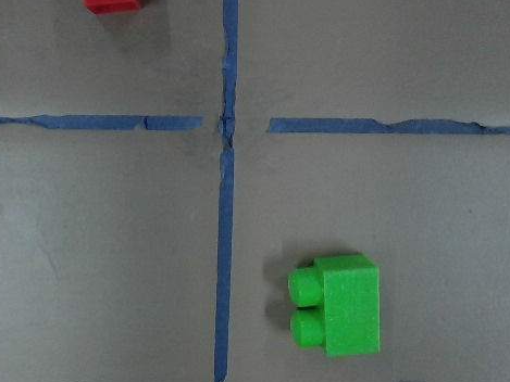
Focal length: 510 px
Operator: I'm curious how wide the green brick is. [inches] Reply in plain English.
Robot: From the image, the width of the green brick is estimated at 2.4 inches.
